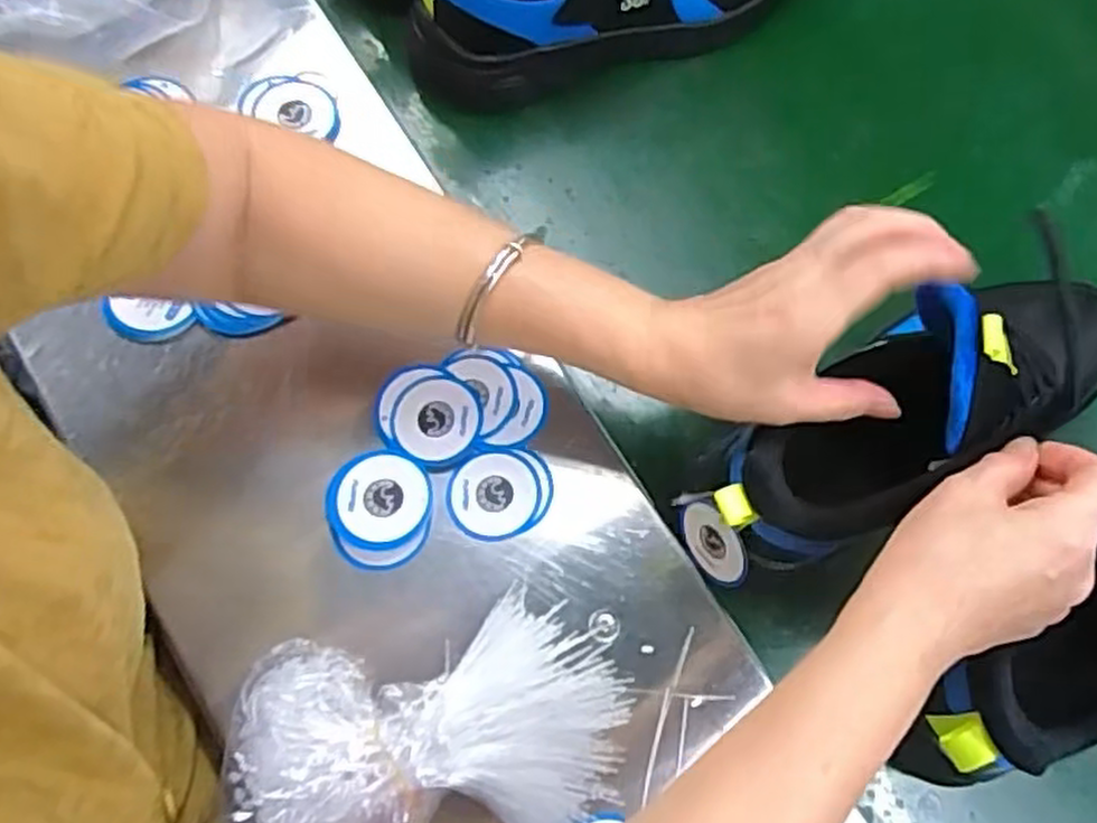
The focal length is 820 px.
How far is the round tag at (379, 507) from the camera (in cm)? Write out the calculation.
Opposite edges: (325, 501), (432, 501)
Real size: about 5.5 cm
Size in pixels = 432 - 325 = 107 px
Depth = focal length * real size / size in pixels = 820 * 5.5 / 107 = 42.1 cm
